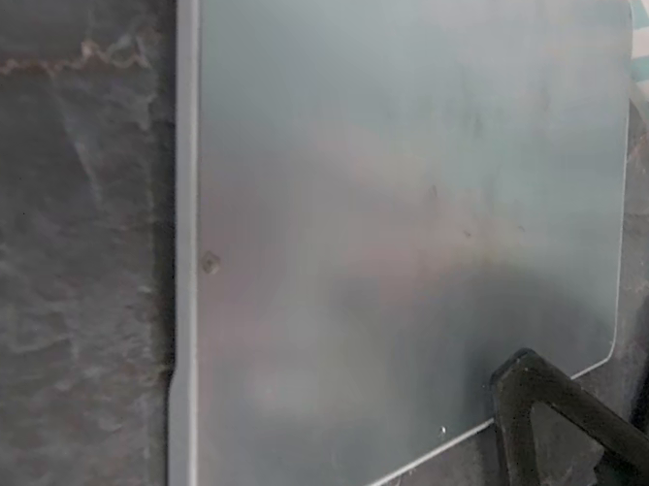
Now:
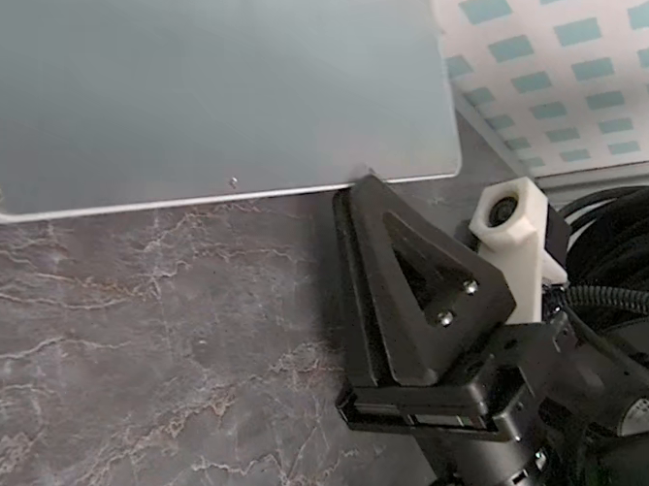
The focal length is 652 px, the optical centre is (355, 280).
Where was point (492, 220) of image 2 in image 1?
moved
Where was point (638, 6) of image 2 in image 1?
out of view
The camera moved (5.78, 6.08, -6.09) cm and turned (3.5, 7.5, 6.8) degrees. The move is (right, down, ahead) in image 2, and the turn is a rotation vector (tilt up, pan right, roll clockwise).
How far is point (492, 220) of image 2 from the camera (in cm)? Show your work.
In image 1: it moved, so can't triangulate
Depth ≈ 33.6 cm
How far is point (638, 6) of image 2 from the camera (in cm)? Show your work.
In image 1: out of view, so can't triangulate
Depth ≈ 44.5 cm
